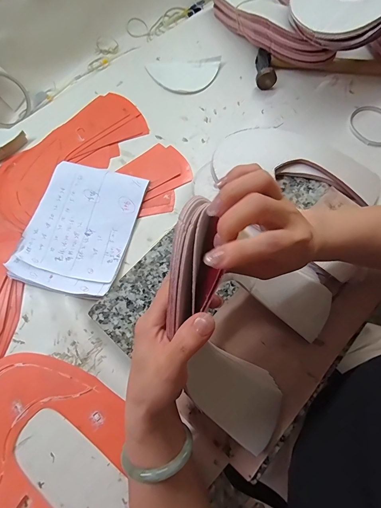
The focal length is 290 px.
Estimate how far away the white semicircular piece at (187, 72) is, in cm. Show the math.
Edges: (145, 67), (221, 62)
True size ~ 14.0 cm
Size in pixels = sqrt((221 - 145)**2 + (67 - 62)**2) = 76 px
Depth = focal length * true size / size in pixels = 290 * 14.0 / 76 = 53.4 cm
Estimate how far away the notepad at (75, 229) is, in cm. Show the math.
Edges: (94, 168), (54, 290)
True size ~ 19.2 cm
Size in pixels = sqrt((94 - 54)**2 + (290 - 168)**2) = 128 px
Depth = focal length * true size / size in pixels = 290 * 19.2 / 128 = 43.5 cm
